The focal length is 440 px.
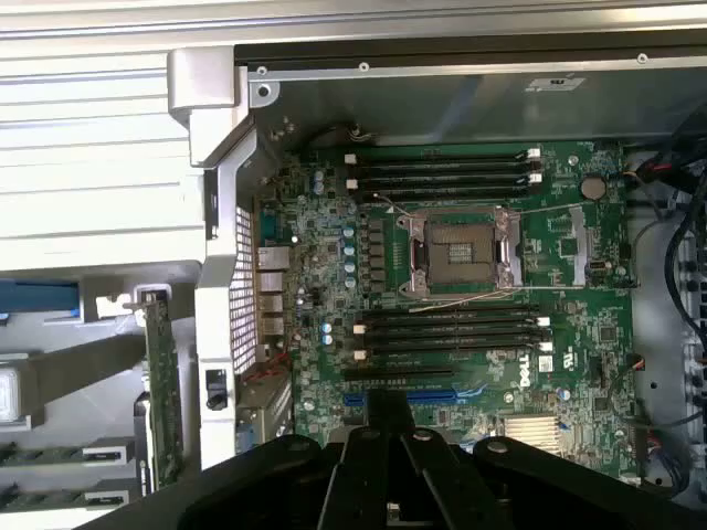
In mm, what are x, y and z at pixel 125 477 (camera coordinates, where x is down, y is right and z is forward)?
(178, -195, 369)

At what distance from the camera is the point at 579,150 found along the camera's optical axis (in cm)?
36.0

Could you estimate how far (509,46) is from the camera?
21.5 cm

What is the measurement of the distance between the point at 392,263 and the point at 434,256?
3.5 cm

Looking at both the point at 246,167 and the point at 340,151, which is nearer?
the point at 246,167

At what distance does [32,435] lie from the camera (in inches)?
14.59

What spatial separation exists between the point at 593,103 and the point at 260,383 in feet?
0.944

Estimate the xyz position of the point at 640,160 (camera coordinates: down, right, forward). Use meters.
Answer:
(-0.091, 0.240, 0.360)

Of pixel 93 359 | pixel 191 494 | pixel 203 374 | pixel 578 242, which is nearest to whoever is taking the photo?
pixel 191 494

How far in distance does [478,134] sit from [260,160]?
183 millimetres

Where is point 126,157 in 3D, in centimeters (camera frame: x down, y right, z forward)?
(-10.1, -20.2, 38.5)

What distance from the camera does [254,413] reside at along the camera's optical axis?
25.0cm

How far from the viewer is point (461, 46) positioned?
0.214 m

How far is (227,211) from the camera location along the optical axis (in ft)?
0.743

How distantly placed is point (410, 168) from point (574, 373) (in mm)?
217

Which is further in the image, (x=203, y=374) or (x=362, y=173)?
(x=362, y=173)

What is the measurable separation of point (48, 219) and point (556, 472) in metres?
0.442

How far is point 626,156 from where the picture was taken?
36.0 centimetres

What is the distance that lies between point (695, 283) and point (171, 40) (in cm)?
48.9

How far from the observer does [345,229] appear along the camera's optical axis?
0.353m

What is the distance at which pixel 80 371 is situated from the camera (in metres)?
0.297

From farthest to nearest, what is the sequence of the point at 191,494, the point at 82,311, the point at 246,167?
the point at 82,311 → the point at 246,167 → the point at 191,494

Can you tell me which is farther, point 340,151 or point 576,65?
point 340,151
